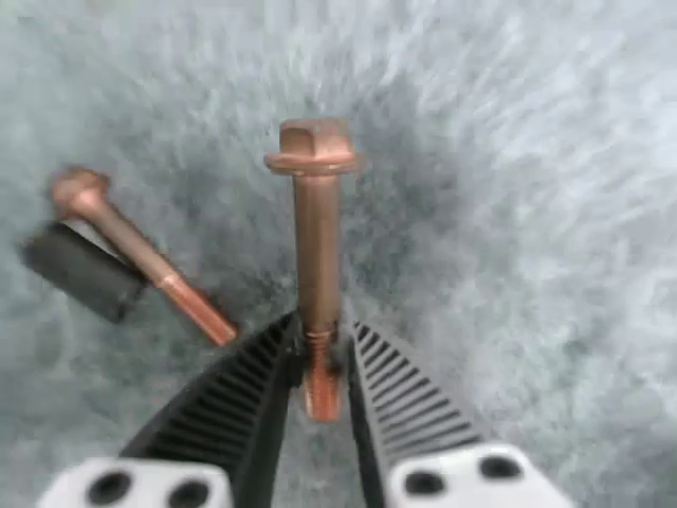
**Question:** What distance is the copper bolt at (315, 222) from the camera at? Roughly is fine.
**Answer:** 11 cm

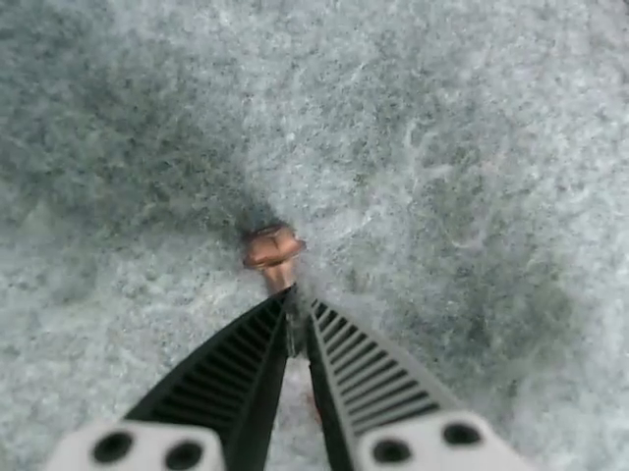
**Question:** What distance is point (472, 51) from the camera at? Roughly is fine.
**Answer:** 16 cm

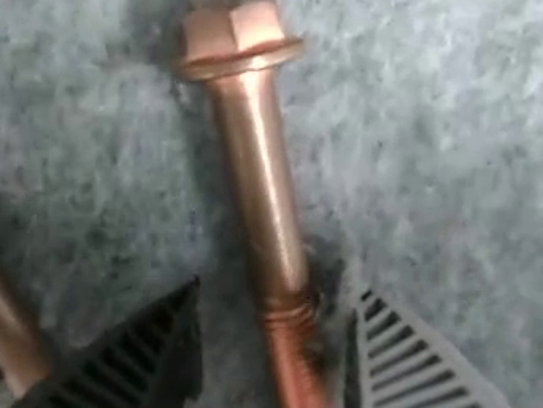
**Question:** What distance is the loose copper bolt at (256, 178) from the camera at? Roughly is fine.
**Answer:** 11 cm

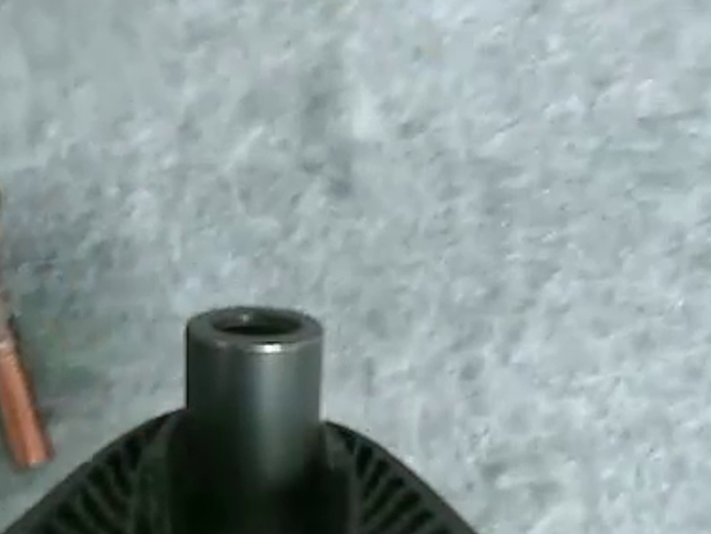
**Question:** What distance is the sleeve at (257, 397) from the camera at? Roughly is fine.
**Answer:** 11 cm

